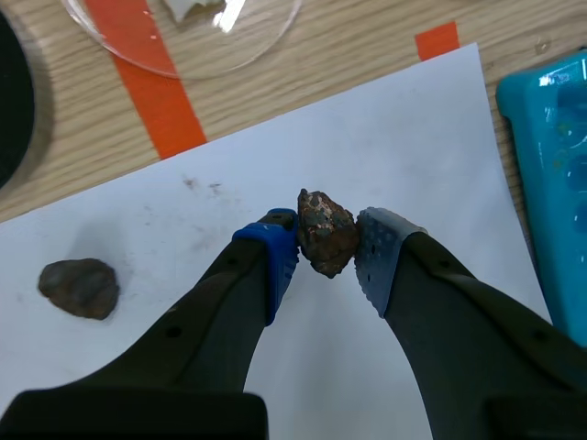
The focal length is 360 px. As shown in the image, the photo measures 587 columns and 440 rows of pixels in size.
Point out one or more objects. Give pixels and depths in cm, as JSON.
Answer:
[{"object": "blue well tray", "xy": [550, 183], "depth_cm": 15.4}, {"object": "petri dish", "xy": [249, 47], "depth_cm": 13.8}]

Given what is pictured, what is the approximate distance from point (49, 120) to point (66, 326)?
0.270ft

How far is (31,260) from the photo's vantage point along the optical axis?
14.0 centimetres

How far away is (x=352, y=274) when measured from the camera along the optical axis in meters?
0.16

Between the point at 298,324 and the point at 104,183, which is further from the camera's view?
the point at 298,324

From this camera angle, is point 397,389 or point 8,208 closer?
point 8,208

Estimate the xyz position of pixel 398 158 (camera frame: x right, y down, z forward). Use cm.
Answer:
(4.4, -3.0, 15.6)

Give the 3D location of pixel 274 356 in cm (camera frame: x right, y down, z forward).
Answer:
(-1.0, 5.9, 16.4)

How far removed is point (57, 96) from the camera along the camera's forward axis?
131 millimetres

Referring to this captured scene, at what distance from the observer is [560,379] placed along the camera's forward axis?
2.40 inches

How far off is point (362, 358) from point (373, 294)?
54mm

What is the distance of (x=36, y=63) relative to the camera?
12.7cm

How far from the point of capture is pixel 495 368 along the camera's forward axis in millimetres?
75

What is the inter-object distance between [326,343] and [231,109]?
11.1 cm

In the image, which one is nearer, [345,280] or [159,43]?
[159,43]

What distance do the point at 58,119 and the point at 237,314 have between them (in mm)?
103

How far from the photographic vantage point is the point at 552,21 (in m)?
0.16

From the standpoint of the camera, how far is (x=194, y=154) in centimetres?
14.2
